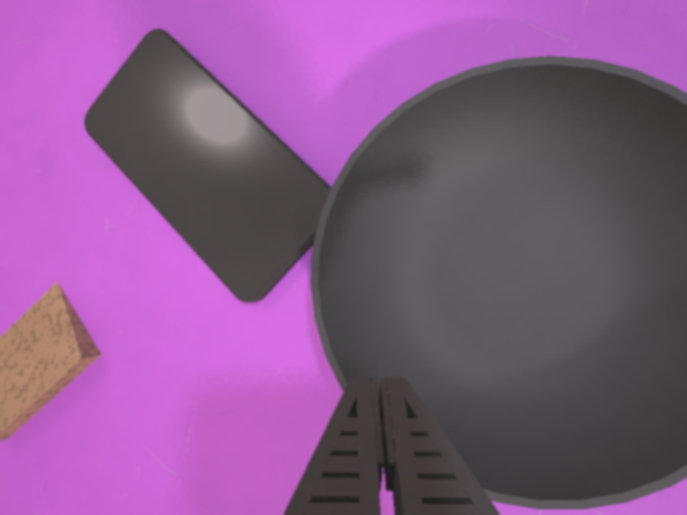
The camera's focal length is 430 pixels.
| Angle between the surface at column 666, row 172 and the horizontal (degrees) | 47 deg |
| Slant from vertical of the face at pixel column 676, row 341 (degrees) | 52 deg |
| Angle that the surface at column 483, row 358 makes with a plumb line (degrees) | 90 deg |
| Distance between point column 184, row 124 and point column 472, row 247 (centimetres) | 15.2 centimetres |
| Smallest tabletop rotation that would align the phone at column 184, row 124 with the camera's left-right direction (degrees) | 44 deg |
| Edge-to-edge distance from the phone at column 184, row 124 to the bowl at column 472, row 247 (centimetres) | 1.9 centimetres |
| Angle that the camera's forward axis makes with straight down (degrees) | 15 deg |
